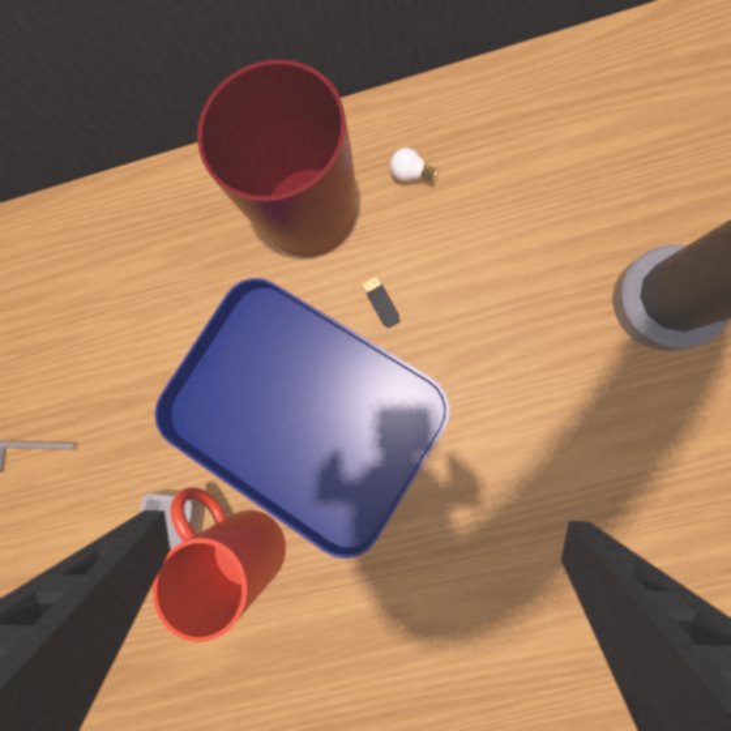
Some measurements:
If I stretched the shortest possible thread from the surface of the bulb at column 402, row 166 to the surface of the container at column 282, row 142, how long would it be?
roughly 38 mm

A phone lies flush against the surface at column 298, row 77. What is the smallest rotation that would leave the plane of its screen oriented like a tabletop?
roughly 90°

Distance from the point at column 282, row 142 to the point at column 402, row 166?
roughly 110 mm

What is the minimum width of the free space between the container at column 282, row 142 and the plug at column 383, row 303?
roughly 46 mm

